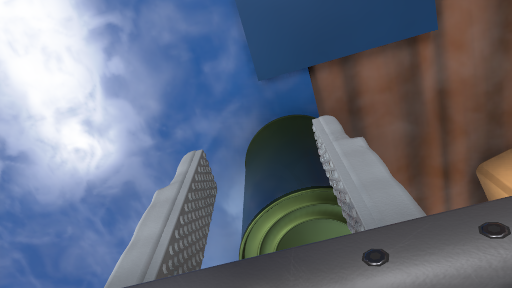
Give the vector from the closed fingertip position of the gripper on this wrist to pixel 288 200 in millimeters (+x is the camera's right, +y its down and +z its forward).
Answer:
(13, 23, 1)

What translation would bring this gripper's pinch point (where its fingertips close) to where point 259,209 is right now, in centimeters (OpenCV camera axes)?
(-0.2, 2.8, 0.6)

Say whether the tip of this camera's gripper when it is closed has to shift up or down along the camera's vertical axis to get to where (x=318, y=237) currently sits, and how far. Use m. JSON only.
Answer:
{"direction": "down", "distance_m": 0.044}

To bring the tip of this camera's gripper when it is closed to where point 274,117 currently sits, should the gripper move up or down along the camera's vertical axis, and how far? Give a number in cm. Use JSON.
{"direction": "up", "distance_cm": 2.8}

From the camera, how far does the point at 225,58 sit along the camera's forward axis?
0.285 m

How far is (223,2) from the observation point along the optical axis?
0.270 meters

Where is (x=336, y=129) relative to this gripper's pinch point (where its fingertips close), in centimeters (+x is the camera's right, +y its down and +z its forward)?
(3.1, -1.2, -2.8)

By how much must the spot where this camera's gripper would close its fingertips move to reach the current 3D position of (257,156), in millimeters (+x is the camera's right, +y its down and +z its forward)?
(-2, 3, 75)

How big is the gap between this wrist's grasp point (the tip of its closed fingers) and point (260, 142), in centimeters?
9.3

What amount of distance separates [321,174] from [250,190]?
0.051m

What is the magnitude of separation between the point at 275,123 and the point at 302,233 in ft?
0.392

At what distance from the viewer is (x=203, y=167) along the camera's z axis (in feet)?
0.575

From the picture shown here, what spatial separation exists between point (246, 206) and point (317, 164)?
1.94 inches

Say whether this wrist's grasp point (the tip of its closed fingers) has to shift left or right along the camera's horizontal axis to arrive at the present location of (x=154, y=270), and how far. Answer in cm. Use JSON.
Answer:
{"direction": "left", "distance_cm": 3.1}

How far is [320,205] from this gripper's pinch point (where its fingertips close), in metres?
0.039

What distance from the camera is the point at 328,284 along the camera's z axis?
6.3cm

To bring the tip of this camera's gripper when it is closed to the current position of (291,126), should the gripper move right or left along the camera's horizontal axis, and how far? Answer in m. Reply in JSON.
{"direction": "right", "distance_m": 0.023}

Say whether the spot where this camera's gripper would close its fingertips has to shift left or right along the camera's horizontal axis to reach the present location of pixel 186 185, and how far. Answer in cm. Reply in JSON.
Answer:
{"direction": "left", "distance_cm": 3.2}

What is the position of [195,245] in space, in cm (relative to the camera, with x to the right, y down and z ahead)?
(-2.2, 3.7, 13.3)

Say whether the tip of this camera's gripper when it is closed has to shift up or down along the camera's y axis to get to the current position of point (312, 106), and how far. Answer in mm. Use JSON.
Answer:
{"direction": "up", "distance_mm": 36}
